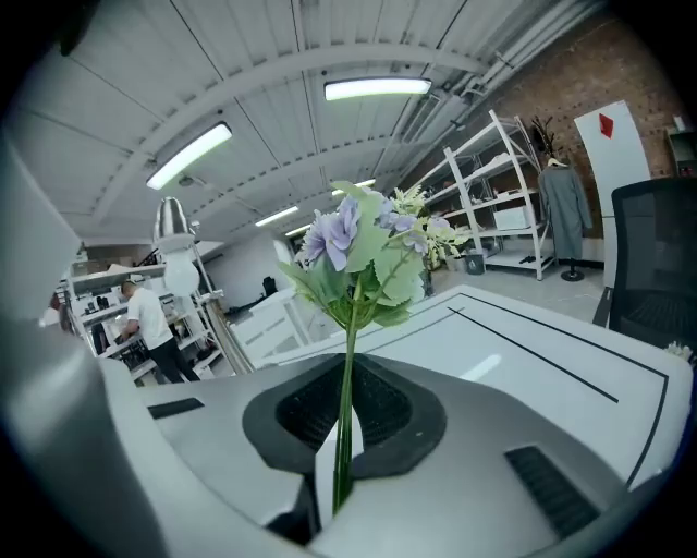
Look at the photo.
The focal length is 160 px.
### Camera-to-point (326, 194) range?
Roughly 4.43 metres.

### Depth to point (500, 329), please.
The depth is 0.24 metres.

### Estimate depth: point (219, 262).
Depth: 4.85 metres.

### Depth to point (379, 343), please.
Roughly 0.36 metres.

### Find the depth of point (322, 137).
Its depth is about 2.20 metres.

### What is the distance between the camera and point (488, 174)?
Depth: 1.68 metres.

